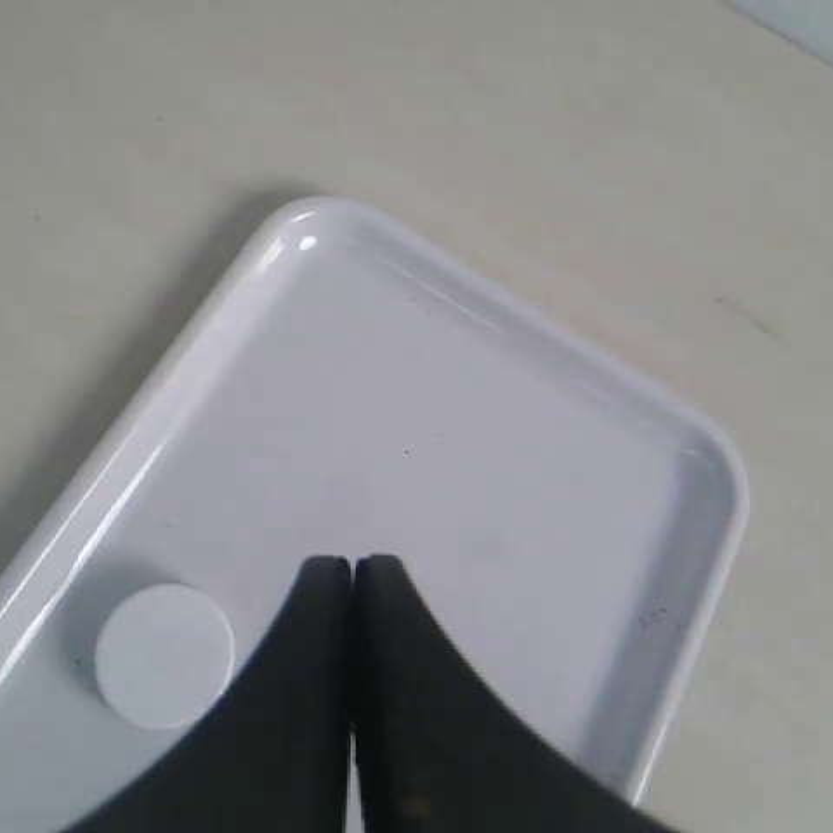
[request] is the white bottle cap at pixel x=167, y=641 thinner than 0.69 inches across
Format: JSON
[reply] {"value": false}
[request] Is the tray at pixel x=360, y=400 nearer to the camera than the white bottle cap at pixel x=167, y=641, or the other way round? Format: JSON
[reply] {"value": "white bottle cap"}
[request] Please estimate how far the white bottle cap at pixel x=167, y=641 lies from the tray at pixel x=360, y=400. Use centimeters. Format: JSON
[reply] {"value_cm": 9.9}
